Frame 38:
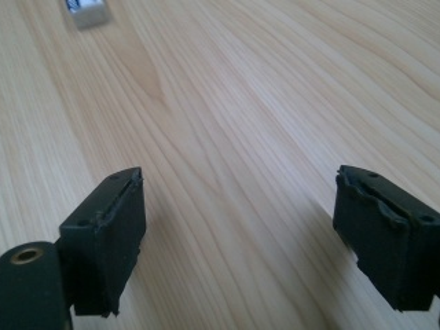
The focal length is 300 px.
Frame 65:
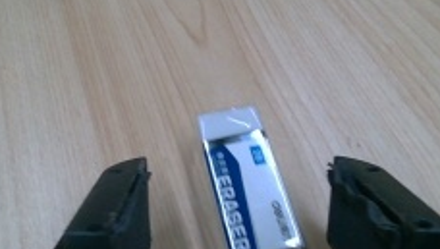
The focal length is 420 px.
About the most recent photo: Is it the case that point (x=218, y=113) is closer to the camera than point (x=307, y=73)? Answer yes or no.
Yes
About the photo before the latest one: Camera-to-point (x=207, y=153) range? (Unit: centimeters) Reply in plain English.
The scene depth at point (x=207, y=153) is 11.9cm.
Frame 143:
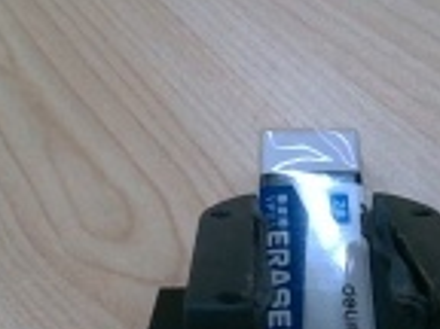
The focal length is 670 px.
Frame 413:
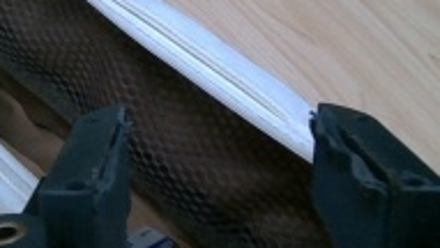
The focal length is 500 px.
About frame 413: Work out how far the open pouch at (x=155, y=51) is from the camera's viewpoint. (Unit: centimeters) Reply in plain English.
The estimated depth of the open pouch at (x=155, y=51) from the camera is 15.0cm.
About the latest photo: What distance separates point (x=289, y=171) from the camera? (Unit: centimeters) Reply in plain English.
Seen from the camera, point (x=289, y=171) lies at a depth of 16.0cm.
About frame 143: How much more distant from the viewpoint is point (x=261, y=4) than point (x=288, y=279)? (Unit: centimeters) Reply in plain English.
The extra depth of point (x=261, y=4) over point (x=288, y=279) is 6.6cm.
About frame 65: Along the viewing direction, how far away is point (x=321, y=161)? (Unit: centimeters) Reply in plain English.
Measured from the camera, point (x=321, y=161) is 12.1cm away.
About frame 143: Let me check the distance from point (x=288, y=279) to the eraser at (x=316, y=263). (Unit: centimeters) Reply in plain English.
A straight line from point (x=288, y=279) to the eraser at (x=316, y=263) would be 0.4cm long.
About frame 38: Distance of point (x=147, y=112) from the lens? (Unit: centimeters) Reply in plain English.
The distance between the lens and point (x=147, y=112) is 12.8cm.
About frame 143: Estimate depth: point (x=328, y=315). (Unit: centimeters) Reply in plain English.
Point (x=328, y=315) has a depth from the camera of 8.6cm.
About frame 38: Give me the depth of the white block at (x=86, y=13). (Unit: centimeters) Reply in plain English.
Along the camera's viewing axis, the white block at (x=86, y=13) is 15.8cm out.
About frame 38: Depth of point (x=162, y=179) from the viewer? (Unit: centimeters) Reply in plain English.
The depth of point (x=162, y=179) is 11.3cm.
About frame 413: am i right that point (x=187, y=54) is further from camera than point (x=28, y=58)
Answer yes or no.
No
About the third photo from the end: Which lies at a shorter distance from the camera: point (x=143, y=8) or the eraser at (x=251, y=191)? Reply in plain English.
Of the two, point (x=143, y=8) and the eraser at (x=251, y=191), the one nearest the camera is the eraser at (x=251, y=191).
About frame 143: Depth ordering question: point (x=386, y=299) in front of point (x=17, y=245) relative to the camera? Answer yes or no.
Yes
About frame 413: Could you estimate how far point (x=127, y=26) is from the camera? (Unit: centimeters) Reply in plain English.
The range from the camera to point (x=127, y=26) is 15.4cm.
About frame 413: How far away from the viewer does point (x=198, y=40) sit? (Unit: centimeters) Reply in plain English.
The z-distance from the camera to point (x=198, y=40) is 15.7cm.
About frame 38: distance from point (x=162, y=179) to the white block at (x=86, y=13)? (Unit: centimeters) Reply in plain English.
Measured in 3D, the distance from point (x=162, y=179) to the white block at (x=86, y=13) is 11.1cm.
